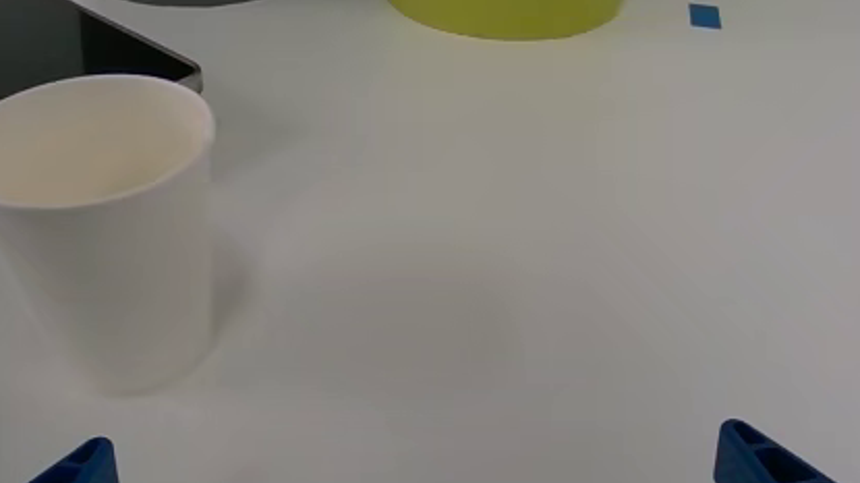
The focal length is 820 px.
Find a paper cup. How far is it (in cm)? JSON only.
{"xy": [104, 212], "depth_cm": 20.7}
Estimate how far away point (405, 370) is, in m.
0.273
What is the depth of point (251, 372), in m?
0.271
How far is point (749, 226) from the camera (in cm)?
34.1
